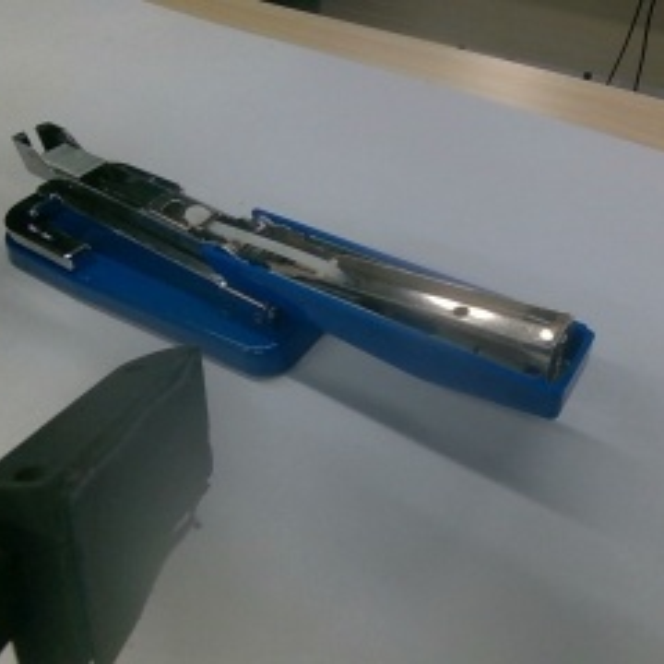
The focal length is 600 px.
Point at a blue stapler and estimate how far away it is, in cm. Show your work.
Location: (244, 283)
Endpoints: (252, 376), (307, 228)
Size in pixels = √((307 - 252)² + (376 - 228)²) = 158 px
Real size ≈ 4.8 cm
Distance = focal length · real size / size in pixels = 600 · 4.8 / 158 = 18.2 cm
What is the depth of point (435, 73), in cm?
39.3
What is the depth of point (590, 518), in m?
0.15
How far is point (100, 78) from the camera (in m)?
0.34
